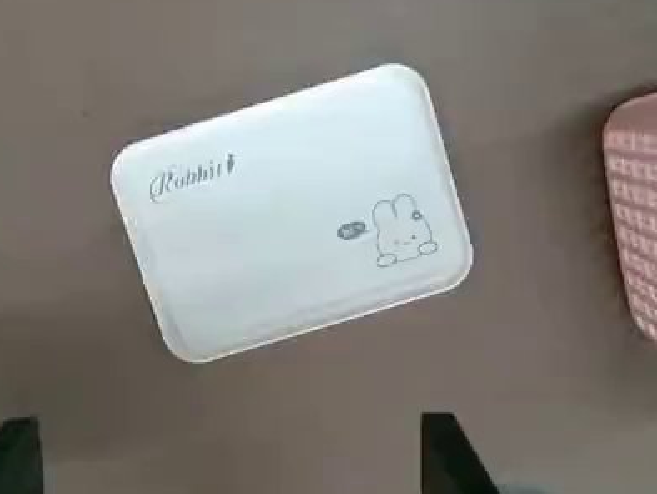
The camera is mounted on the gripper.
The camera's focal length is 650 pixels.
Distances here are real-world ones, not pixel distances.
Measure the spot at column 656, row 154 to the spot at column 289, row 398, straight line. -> 0.389 metres
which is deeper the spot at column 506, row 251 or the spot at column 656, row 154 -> the spot at column 506, row 251
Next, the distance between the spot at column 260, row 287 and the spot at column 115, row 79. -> 0.240 metres
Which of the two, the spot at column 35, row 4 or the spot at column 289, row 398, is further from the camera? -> the spot at column 289, row 398
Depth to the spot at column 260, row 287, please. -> 0.625 metres
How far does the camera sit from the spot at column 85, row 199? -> 0.597 metres
